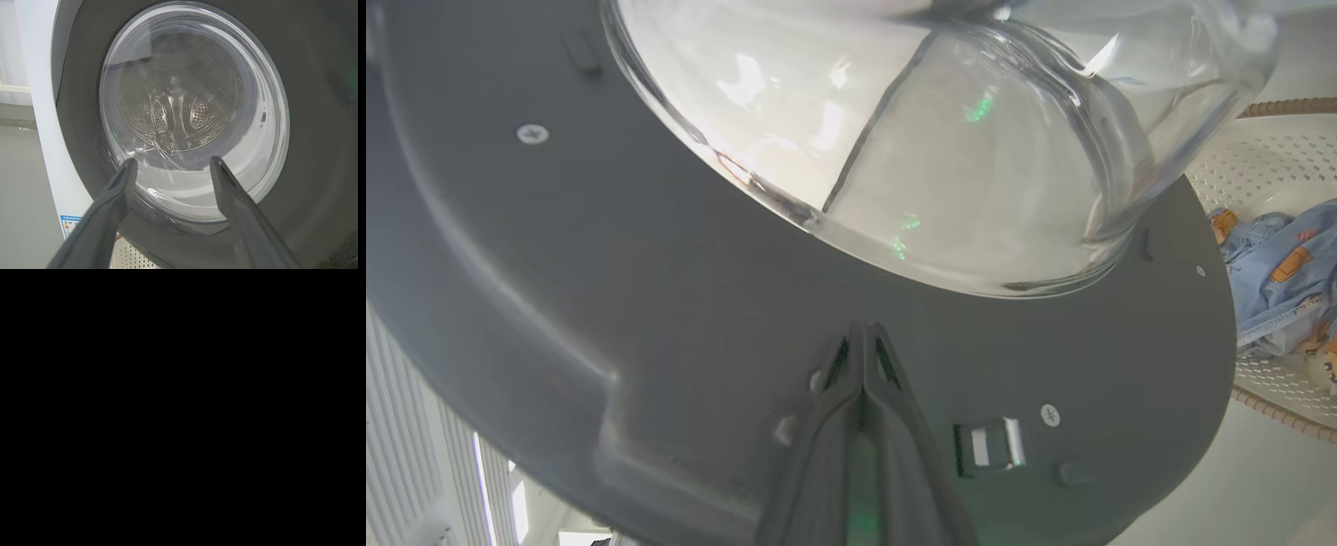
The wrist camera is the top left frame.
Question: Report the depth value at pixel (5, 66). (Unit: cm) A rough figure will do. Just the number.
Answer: 104

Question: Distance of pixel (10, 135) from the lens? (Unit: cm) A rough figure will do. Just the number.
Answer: 101

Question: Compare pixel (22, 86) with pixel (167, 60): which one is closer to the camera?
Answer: pixel (167, 60)

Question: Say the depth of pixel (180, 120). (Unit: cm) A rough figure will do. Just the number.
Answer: 43

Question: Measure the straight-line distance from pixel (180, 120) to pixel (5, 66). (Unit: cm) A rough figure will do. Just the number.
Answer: 125

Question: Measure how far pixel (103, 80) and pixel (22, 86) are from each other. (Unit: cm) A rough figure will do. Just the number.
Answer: 113

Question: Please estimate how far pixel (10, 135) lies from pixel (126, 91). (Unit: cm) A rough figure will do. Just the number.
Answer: 106

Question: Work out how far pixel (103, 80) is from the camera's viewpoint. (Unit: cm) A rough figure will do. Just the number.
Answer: 34

